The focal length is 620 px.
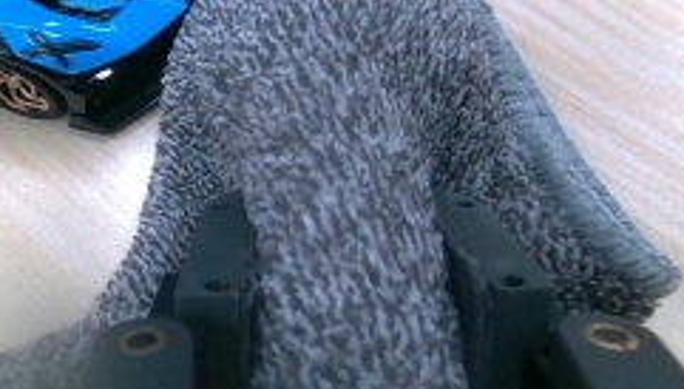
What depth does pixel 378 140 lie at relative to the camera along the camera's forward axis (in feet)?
0.286

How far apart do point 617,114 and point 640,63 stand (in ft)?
0.051

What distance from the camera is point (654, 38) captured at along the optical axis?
0.150m

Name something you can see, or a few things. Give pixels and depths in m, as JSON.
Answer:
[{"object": "cloth", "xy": [350, 120], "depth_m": 0.088}]

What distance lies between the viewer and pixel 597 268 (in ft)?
0.326

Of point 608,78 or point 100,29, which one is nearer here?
point 100,29

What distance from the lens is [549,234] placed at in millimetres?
99

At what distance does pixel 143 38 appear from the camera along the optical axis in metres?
0.120

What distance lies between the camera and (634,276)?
3.89 inches

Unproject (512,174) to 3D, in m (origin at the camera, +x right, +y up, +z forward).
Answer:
(0.027, 0.003, 0.104)

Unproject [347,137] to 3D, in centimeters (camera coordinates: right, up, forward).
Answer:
(0.1, 0.8, 8.7)

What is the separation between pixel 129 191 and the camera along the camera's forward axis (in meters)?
0.125

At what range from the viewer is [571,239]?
0.325 ft

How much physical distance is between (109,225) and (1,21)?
4.4 cm

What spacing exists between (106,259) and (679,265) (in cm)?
11.4

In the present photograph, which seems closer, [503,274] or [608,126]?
[503,274]

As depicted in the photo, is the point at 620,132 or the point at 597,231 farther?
the point at 620,132
